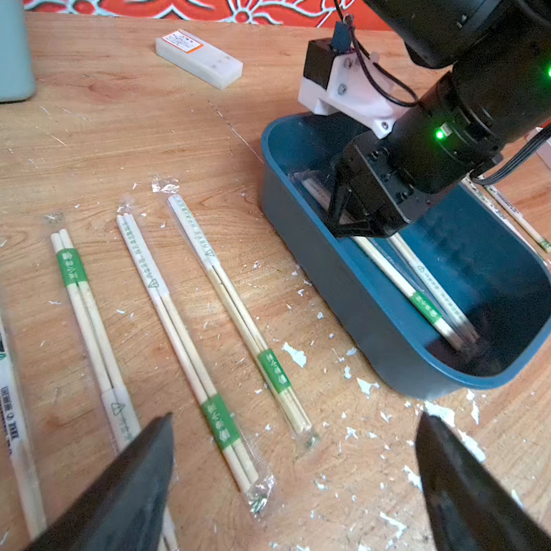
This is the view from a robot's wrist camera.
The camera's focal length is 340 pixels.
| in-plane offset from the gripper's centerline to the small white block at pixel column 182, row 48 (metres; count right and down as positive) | -0.130, -0.092 |
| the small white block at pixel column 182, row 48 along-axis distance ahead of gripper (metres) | 0.402 |
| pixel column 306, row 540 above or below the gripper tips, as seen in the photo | below |
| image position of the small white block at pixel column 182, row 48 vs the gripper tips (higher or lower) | higher |
